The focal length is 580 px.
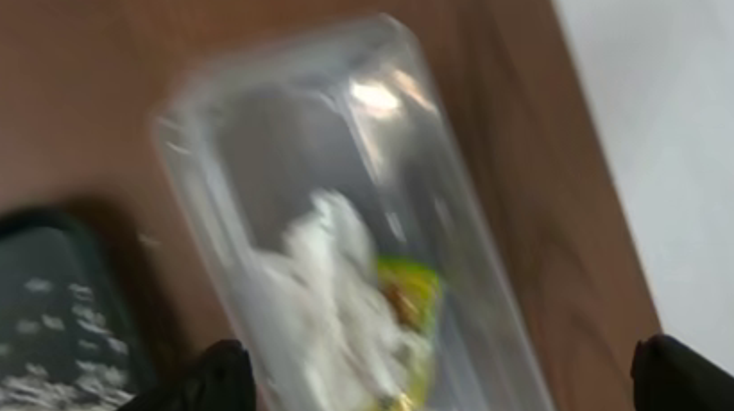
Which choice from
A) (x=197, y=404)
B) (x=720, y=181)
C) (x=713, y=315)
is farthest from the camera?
(x=713, y=315)

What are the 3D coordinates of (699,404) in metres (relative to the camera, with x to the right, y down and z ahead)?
(0.041, 0.025, 0.068)

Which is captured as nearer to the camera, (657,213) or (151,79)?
(151,79)

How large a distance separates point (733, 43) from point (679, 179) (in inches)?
4.96

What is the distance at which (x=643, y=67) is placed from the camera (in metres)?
0.459

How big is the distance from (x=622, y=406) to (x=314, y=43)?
429mm

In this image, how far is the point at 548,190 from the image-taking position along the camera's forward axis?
0.503 m

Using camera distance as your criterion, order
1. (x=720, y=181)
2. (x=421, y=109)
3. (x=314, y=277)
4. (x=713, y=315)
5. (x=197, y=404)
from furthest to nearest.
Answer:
(x=713, y=315)
(x=720, y=181)
(x=314, y=277)
(x=421, y=109)
(x=197, y=404)

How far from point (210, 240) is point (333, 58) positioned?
0.457 feet

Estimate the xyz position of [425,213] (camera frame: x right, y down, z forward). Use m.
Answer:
(0.040, 0.005, 0.395)

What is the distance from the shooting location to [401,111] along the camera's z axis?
0.372 m

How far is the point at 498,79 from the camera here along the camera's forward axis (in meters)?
0.489

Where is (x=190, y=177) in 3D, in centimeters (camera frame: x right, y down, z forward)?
(-10.9, -1.8, 38.2)

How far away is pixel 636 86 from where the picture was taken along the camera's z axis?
0.473 m

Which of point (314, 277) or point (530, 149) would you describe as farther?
point (530, 149)

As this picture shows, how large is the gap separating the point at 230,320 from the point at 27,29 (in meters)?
0.210

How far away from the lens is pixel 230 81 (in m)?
0.381

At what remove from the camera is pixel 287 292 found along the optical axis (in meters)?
0.383

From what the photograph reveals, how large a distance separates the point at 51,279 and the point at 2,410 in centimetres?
6.9

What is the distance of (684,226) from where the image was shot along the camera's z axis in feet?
1.571

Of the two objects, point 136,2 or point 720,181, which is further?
point 720,181

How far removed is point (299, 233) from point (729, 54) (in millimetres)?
336

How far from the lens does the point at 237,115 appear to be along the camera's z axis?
39.5cm
